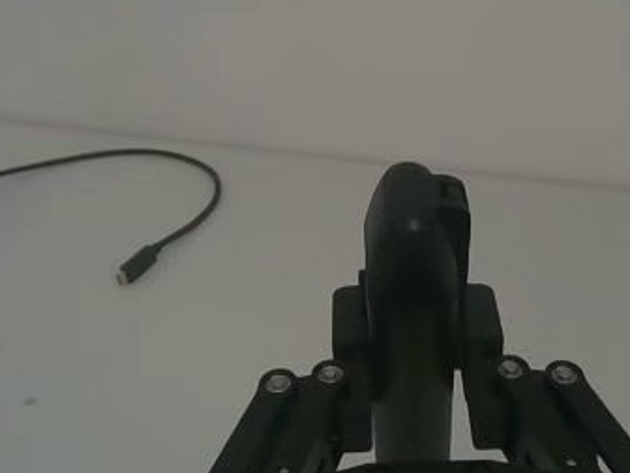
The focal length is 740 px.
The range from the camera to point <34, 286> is 502 millimetres.
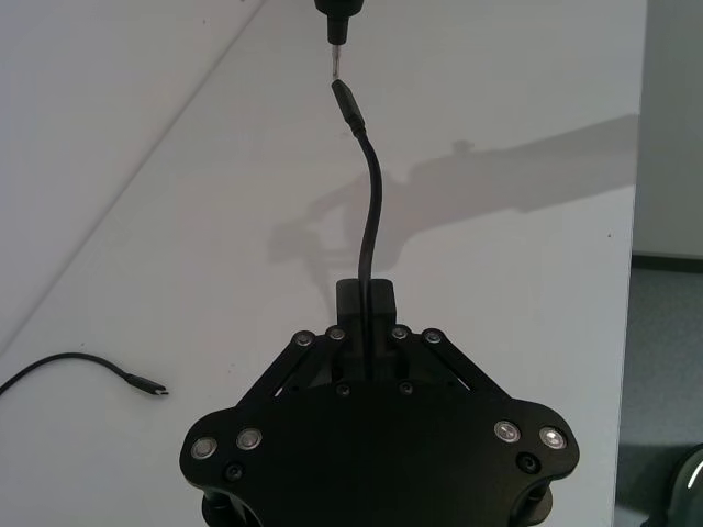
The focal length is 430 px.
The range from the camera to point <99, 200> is 475 millimetres.
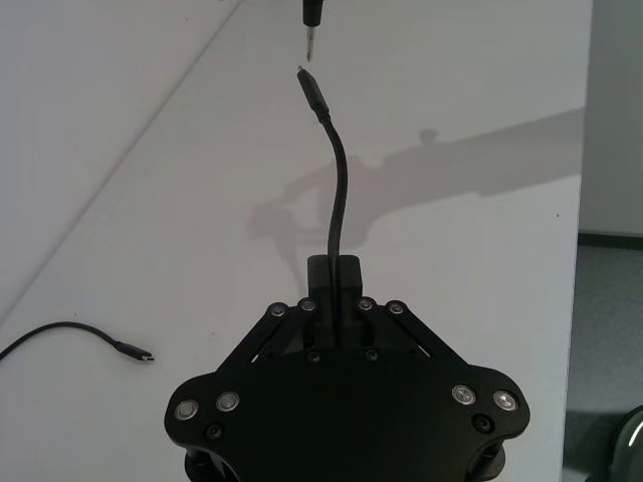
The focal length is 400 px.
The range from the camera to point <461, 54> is 421 millimetres.
